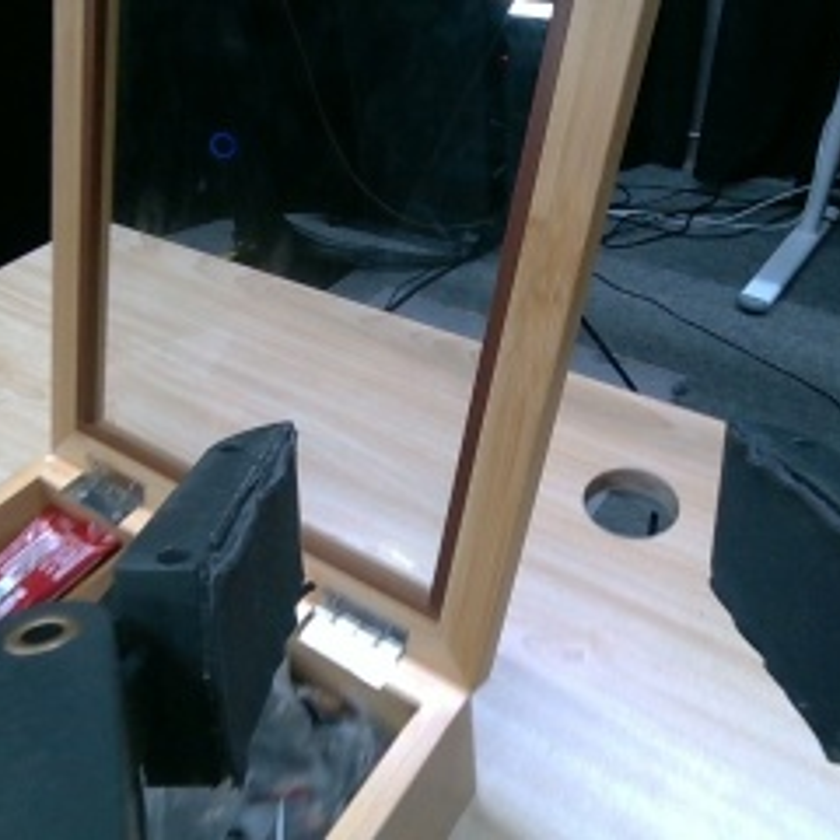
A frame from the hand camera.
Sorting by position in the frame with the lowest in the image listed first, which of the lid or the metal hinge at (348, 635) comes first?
the metal hinge
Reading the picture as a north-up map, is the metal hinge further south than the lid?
yes
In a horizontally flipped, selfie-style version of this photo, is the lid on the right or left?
right
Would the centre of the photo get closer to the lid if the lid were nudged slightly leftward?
no
